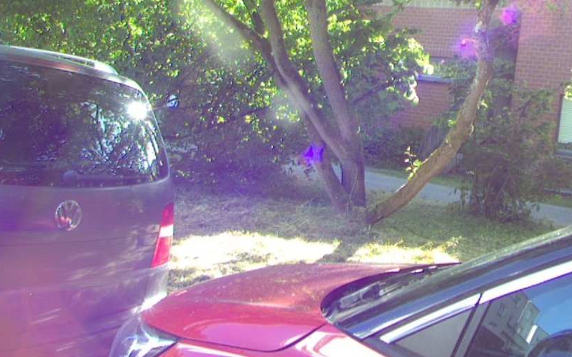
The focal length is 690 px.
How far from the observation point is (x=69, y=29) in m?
8.14

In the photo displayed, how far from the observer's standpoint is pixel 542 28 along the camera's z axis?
18.9 meters

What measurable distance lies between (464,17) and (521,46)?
11.6ft

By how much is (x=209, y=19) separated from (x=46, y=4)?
3054 millimetres

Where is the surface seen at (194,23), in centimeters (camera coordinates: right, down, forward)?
(-134, -225, 1047)

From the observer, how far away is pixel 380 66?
8622mm

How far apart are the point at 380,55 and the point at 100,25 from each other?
3334mm

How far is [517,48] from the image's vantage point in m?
20.2

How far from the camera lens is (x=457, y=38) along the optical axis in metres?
22.5

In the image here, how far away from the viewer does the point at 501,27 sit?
65.5 ft

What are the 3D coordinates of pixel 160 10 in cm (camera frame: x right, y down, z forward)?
(-155, -204, 879)

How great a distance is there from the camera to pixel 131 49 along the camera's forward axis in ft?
28.4

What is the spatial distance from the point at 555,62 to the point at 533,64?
0.65m

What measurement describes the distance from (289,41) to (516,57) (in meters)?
12.4

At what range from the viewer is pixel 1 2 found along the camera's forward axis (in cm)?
823

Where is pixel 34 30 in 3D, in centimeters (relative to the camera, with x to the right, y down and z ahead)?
(-295, -171, 850)

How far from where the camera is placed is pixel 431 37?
75.6 feet
